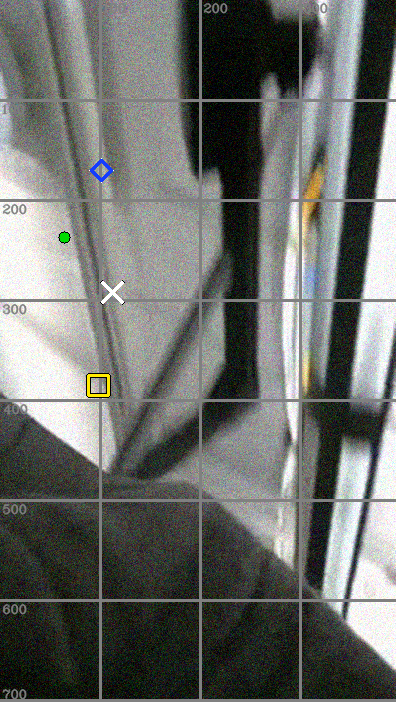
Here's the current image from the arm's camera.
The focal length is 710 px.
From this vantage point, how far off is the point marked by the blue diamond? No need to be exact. 3.4 m
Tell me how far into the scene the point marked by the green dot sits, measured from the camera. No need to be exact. 3.6 m
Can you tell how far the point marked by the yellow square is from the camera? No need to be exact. 4.1 m
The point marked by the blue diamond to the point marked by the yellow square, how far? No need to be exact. 1.3 m
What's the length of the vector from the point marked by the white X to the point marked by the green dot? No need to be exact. 0.4 m
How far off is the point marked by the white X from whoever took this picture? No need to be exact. 3.7 m
